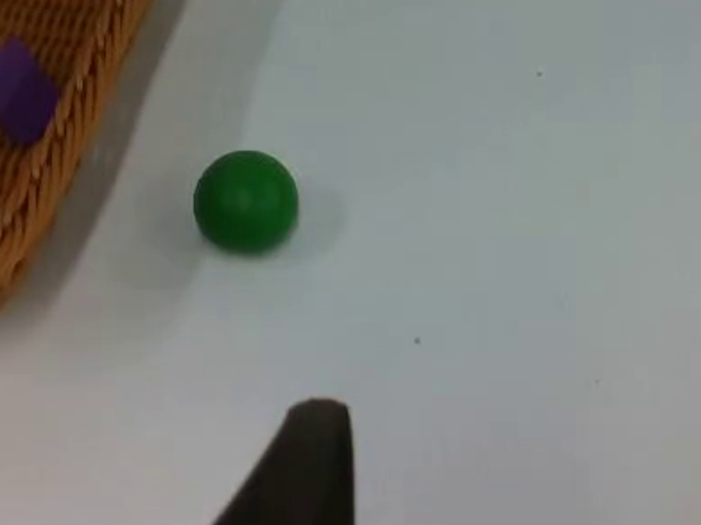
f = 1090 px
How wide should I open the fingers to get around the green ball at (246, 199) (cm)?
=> About 4.3 cm across.
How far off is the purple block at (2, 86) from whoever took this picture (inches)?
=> The camera is 19.2 in from the purple block at (2, 86).
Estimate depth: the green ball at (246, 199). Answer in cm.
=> Depth: 44.2 cm.
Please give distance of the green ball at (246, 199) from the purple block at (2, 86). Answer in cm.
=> Roughly 13.2 cm in a straight line.
